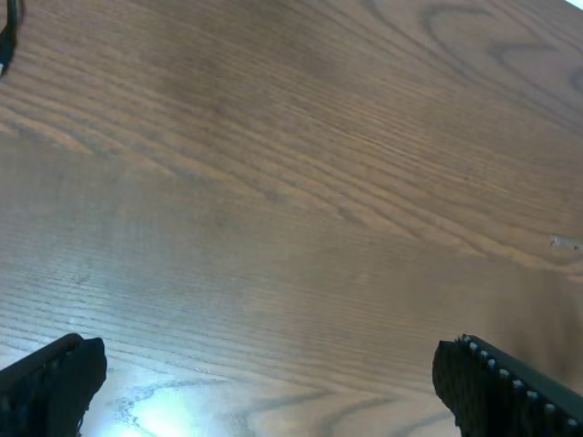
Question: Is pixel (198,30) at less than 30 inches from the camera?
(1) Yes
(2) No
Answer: 1

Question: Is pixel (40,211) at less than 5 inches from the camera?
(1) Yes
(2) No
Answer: 2

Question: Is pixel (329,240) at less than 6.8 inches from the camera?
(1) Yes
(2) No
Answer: 2

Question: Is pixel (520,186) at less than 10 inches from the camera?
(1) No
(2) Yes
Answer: 1

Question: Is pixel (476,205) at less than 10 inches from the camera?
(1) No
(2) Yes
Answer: 1

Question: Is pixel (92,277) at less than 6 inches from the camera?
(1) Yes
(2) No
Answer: 2

